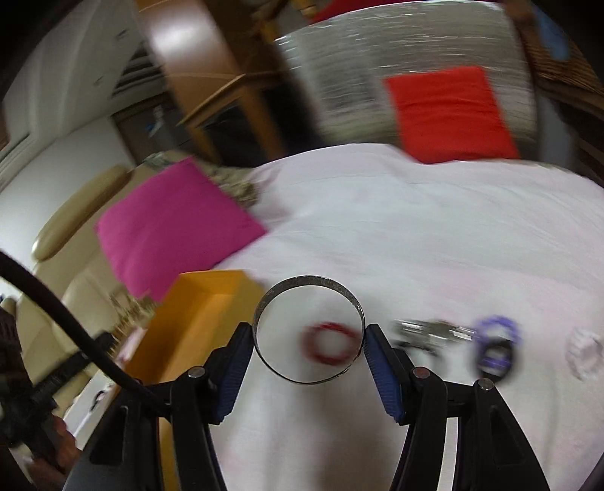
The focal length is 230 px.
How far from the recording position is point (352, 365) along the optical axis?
0.749 ft

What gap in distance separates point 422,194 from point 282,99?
0.794m

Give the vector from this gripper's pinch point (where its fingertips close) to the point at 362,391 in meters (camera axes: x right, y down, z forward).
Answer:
(0.055, 0.088, 0.073)

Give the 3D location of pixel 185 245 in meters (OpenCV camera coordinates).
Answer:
(-0.275, -0.047, 0.483)

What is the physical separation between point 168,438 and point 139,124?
5007 millimetres

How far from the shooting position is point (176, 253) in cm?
47.1

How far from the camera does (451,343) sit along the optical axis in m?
0.193

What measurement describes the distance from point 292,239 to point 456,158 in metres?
0.553

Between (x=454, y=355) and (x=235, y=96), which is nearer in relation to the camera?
(x=454, y=355)

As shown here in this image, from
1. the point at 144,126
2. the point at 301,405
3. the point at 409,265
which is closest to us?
the point at 301,405

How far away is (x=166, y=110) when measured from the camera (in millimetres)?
2924

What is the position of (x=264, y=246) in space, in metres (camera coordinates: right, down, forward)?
(-0.088, -0.041, 0.494)

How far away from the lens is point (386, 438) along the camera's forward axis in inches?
6.08

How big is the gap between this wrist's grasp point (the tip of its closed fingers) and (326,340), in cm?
14.7

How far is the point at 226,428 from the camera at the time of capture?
0.706ft

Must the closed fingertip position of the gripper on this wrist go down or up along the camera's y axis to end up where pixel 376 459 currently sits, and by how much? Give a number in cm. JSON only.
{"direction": "down", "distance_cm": 13.2}

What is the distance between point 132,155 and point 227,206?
4.281 meters

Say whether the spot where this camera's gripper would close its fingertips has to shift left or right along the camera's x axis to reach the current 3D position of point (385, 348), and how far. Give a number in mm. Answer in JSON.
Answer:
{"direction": "right", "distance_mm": 34}

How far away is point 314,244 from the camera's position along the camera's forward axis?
41.4cm

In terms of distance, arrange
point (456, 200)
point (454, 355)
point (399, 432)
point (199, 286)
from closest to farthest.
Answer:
point (399, 432) → point (454, 355) → point (456, 200) → point (199, 286)

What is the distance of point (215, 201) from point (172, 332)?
0.336m

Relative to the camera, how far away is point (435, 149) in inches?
22.14

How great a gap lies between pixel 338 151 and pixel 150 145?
14.745ft

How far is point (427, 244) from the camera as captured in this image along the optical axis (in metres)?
0.302

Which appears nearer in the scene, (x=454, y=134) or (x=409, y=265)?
(x=409, y=265)

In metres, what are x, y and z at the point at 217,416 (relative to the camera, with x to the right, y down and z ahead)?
(-0.030, 0.051, 0.063)

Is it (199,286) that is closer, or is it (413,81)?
(199,286)
